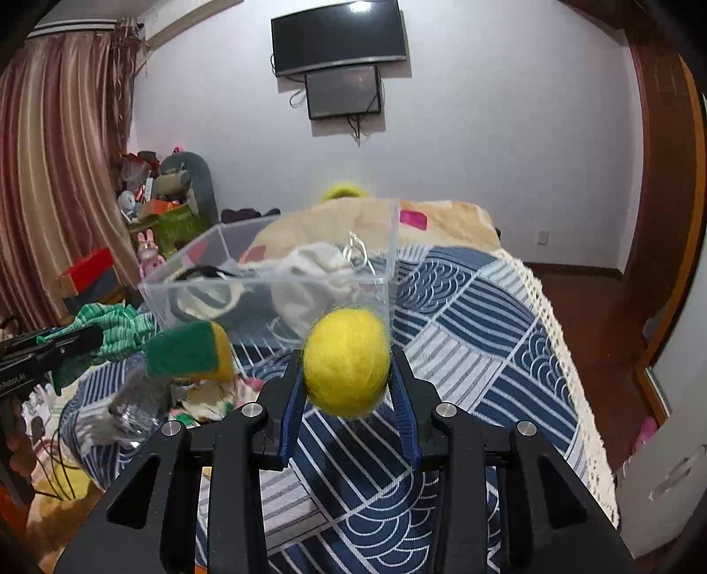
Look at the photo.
Estimate the camera's range to point (301, 237).
It's roughly 13.6 in from the lens.

how far between point (458, 326) and point (441, 99)
Estimated: 58.6 in.

point (447, 331) vs point (184, 331), which is further away
Probably point (447, 331).

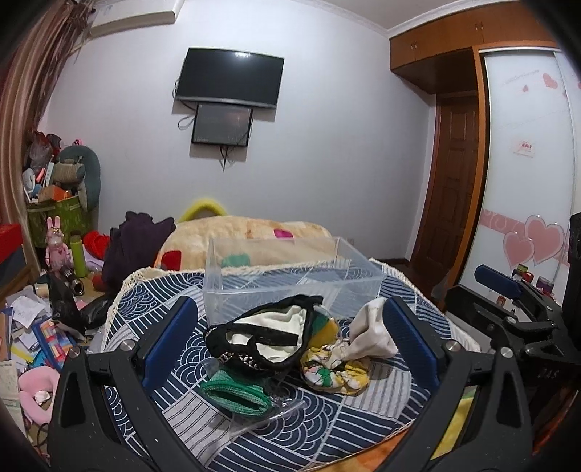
Estimate the camera's range to point (186, 160).
It's roughly 55.6 in from the lens.

how far between point (164, 241) and point (230, 184)
Estimated: 36.4 in.

point (164, 241) vs point (230, 184), which is further away
Probably point (230, 184).

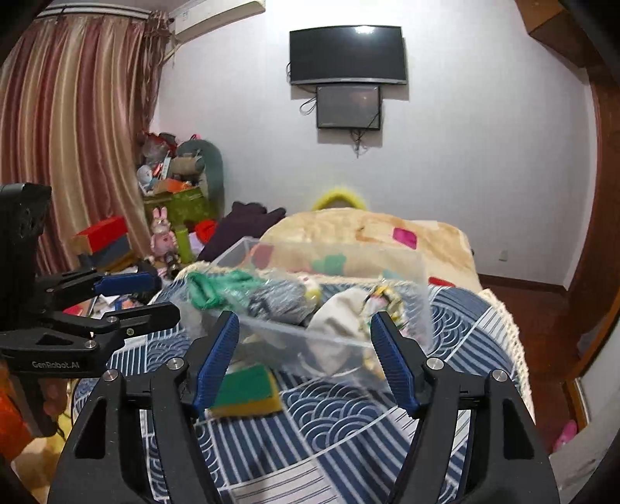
Estimate the camera's range to point (223, 152).
It's roughly 65.7 in from the lens.

how far between point (223, 152) and point (374, 122)
Estimated: 45.0 in.

point (287, 321) vs point (374, 122), which is further away
Probably point (374, 122).

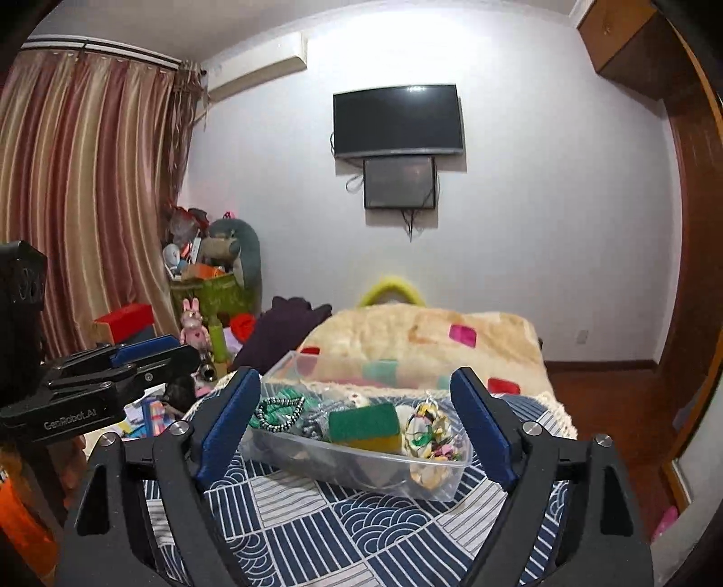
Estimate the camera's range to point (542, 120).
It's roughly 43.0 in from the lens.

how far between point (542, 120) and point (471, 304)
Estimated: 48.3 in.

point (417, 67) vs point (203, 449), which is further away
Probably point (417, 67).

